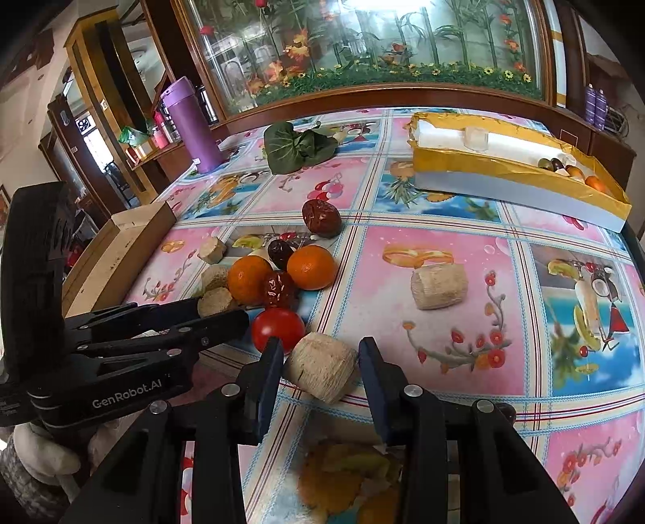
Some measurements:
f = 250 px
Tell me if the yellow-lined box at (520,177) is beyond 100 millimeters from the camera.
yep
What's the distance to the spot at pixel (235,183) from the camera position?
353 millimeters
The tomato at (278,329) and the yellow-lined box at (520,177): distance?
237 millimeters
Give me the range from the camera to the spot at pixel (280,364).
108 millimeters
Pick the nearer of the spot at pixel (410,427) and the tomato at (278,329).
the spot at pixel (410,427)
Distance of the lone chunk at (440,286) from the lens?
129 millimeters
